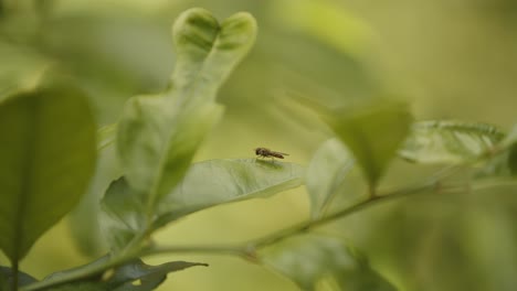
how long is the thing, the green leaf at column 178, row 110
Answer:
5 centimeters
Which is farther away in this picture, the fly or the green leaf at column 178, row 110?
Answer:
the fly
